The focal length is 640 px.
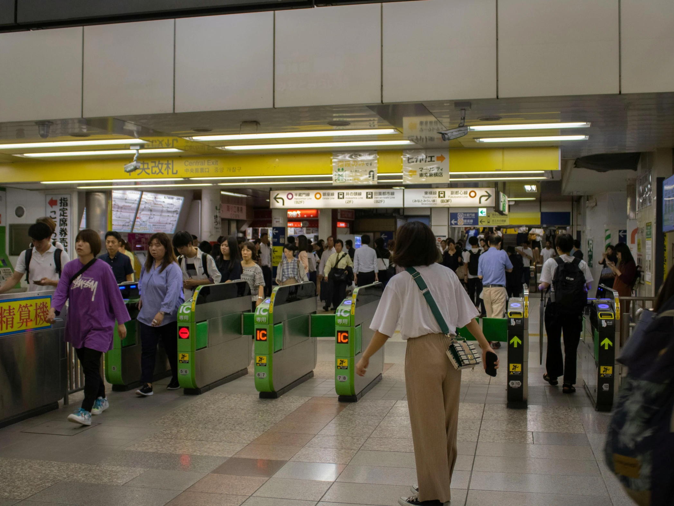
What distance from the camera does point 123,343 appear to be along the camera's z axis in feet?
22.3

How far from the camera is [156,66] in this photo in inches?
284

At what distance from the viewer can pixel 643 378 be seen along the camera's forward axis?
1.86 m

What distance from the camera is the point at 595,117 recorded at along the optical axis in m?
7.24

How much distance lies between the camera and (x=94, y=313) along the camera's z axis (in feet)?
17.7

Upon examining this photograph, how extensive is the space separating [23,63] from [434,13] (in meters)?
4.87

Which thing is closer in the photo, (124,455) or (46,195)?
(124,455)

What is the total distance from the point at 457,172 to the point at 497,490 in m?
7.15

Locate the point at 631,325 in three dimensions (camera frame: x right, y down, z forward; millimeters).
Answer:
(2840, 704, 6132)

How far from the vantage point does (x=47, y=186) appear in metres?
13.3

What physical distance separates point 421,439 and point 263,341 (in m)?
3.21

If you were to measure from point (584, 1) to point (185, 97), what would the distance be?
4246 mm

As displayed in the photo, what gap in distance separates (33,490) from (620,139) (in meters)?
8.00

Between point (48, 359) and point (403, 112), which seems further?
point (403, 112)

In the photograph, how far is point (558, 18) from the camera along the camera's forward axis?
20.0ft

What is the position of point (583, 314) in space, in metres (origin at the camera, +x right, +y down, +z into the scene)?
(2.56, 0.64, 6.61)

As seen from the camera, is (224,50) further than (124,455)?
Yes

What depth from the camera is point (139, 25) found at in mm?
7301

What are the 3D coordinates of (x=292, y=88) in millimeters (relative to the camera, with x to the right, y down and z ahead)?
(-475, -1747, 6774)

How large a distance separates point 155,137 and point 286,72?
9.63 feet

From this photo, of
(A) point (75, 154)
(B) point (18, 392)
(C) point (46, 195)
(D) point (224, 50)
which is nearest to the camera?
(B) point (18, 392)

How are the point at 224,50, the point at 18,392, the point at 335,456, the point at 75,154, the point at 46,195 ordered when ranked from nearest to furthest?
the point at 335,456 < the point at 18,392 < the point at 224,50 < the point at 75,154 < the point at 46,195

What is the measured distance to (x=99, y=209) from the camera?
14431 mm
